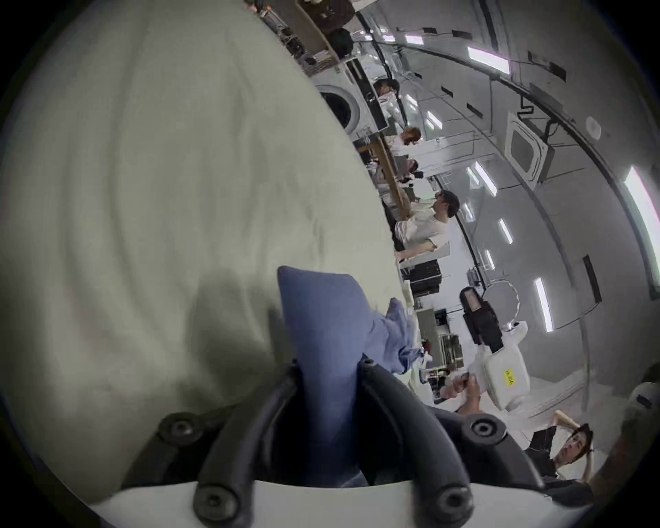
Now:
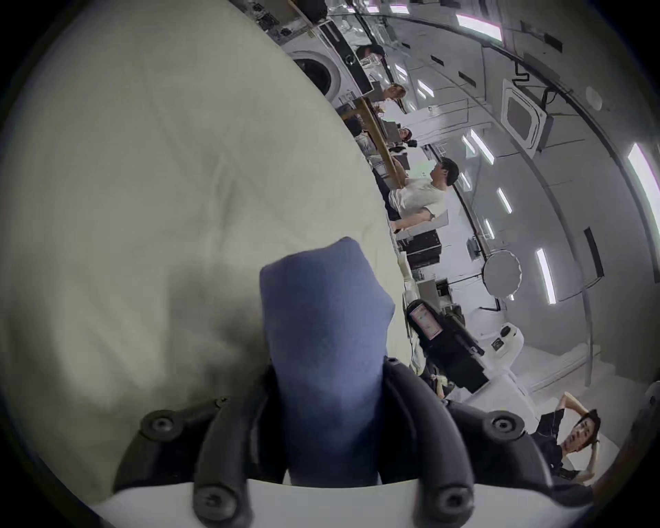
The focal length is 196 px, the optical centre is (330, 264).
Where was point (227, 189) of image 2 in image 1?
[314, 228]
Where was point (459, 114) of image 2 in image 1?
[465, 146]
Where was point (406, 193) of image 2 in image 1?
[411, 225]
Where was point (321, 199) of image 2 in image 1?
[353, 234]
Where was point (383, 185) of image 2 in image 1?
[390, 215]
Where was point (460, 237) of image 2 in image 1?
[460, 267]
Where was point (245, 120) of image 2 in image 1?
[313, 175]
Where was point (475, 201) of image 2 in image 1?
[477, 232]
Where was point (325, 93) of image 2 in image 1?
[344, 126]
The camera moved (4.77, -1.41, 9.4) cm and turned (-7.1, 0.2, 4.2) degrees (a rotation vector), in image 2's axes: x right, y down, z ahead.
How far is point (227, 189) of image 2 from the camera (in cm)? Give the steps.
In image 1: (314, 228)
Lens distortion: too large to triangulate
Depth: about 11.5 cm
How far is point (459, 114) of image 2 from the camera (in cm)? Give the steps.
In image 1: (465, 146)
Lens distortion: too large to triangulate
Depth: about 423.1 cm
